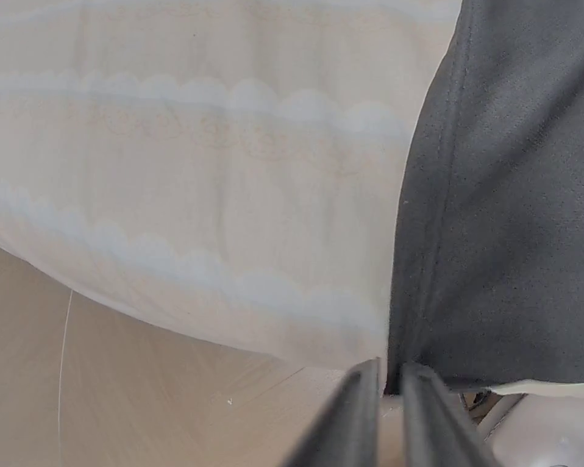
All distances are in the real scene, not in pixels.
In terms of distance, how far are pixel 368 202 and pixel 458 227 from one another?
0.116 ft

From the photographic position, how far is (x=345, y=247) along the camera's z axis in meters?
0.116

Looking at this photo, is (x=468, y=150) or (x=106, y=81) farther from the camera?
(x=106, y=81)

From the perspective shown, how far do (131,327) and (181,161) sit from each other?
0.623 m

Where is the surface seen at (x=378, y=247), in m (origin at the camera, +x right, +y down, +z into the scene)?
(0.031, 0.005, 0.112)

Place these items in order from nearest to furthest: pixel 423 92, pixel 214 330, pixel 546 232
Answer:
pixel 546 232 < pixel 423 92 < pixel 214 330

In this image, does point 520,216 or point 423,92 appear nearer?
point 520,216

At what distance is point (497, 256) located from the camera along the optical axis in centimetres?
9.8

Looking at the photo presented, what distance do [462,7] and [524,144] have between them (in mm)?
84

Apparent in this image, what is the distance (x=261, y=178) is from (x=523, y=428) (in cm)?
33.6

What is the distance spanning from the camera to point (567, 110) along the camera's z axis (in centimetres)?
9.5

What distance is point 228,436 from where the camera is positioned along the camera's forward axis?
546mm

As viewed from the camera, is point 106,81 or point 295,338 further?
point 106,81

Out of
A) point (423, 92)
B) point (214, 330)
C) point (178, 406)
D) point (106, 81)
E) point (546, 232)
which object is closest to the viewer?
point (546, 232)

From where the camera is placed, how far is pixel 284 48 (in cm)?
14.0

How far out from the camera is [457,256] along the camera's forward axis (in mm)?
102

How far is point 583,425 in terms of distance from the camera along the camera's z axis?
0.624 ft

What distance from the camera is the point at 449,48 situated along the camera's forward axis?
119mm

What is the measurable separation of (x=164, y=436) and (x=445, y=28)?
29.94 inches

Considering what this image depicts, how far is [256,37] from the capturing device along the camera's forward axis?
146 millimetres

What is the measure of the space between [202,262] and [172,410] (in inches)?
23.47

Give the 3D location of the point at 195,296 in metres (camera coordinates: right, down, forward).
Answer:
(-0.041, 0.026, 0.135)

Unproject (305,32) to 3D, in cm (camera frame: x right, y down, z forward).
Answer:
(0.2, -9.8, 14.0)
